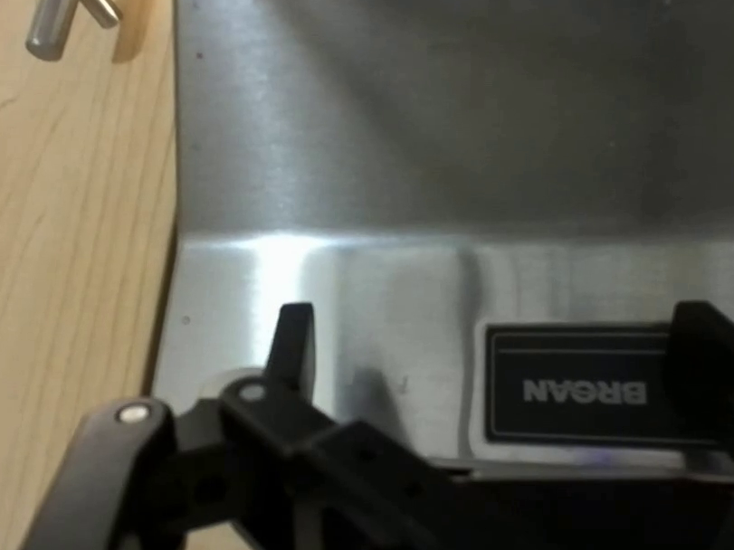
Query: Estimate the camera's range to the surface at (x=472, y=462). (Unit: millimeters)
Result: 169 mm.
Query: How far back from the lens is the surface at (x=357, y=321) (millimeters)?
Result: 189 mm.
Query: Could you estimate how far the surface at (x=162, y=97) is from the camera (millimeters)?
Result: 241 mm.
